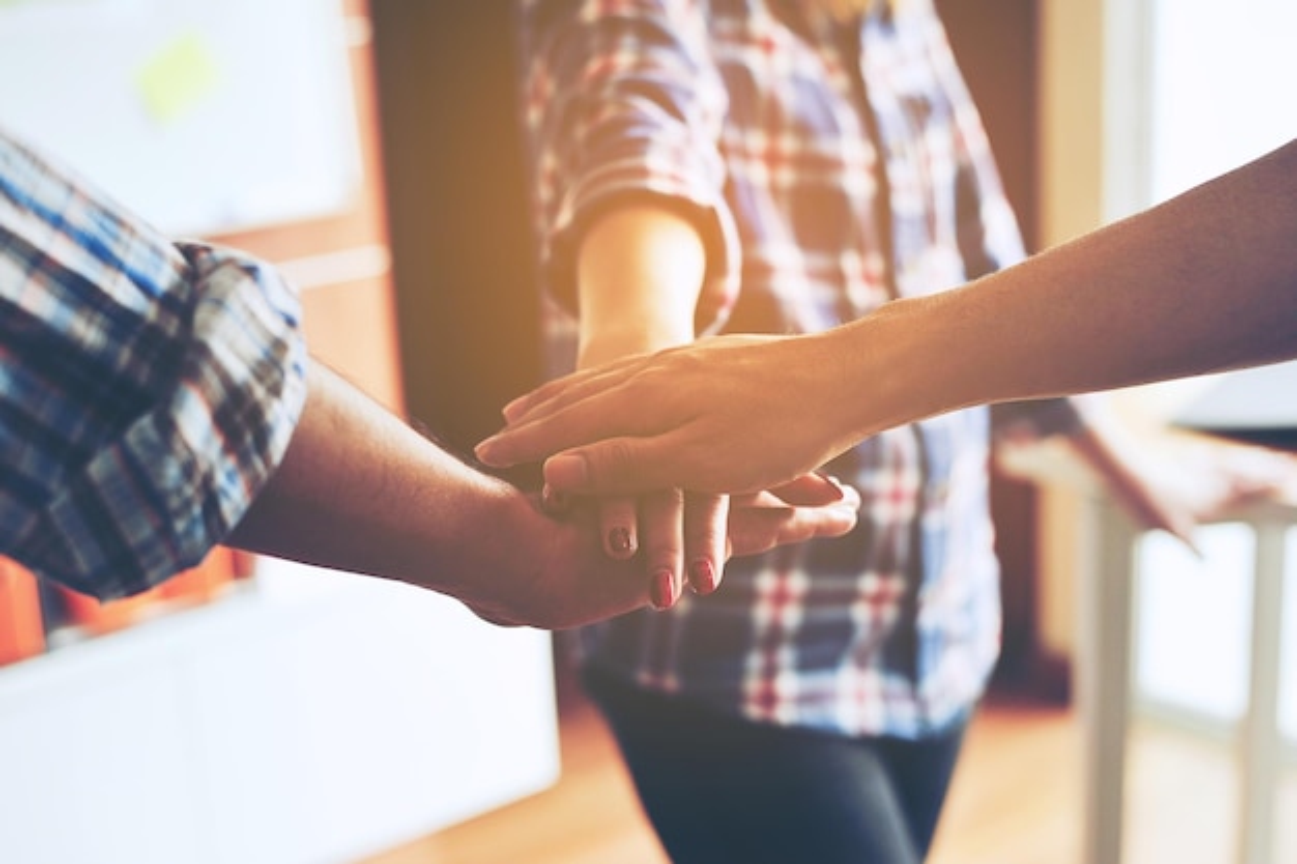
Measured side to side, is the yellow sticky note at <179, 77> larger than 15 centimetres?
No.
